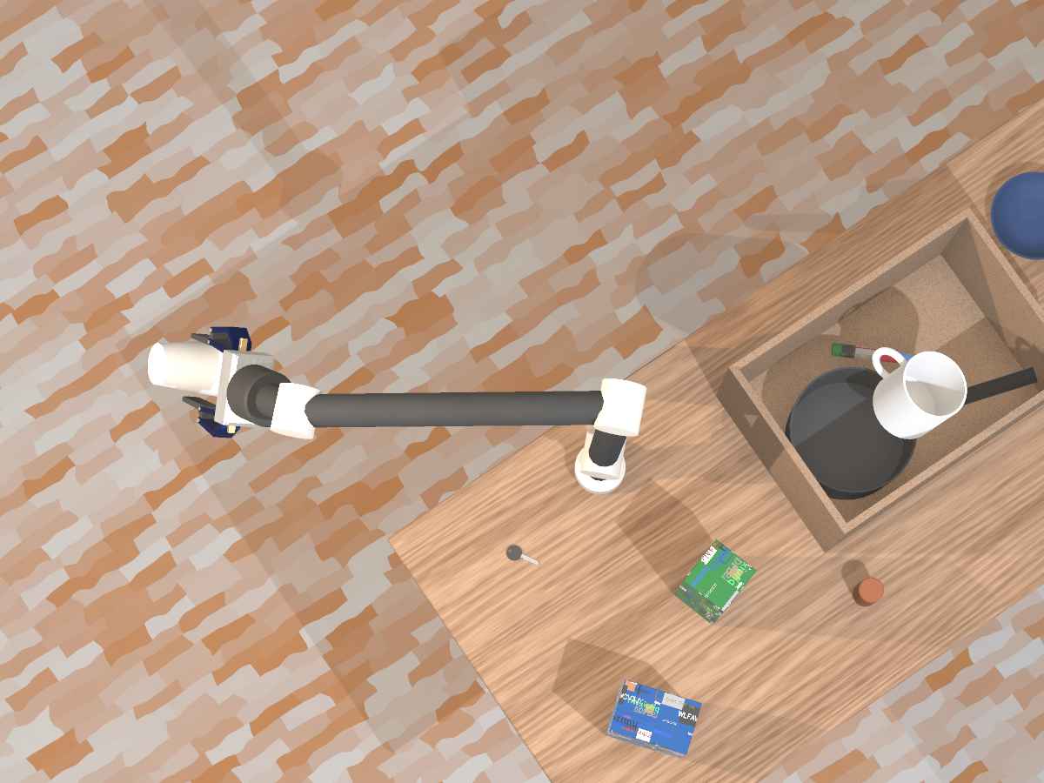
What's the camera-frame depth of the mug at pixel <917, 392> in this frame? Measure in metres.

3.53 m

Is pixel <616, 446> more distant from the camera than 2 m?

Yes

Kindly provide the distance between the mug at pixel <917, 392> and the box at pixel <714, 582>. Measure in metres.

0.39 m

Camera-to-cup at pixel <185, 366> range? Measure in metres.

3.39 m

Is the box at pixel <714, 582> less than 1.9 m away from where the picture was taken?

No

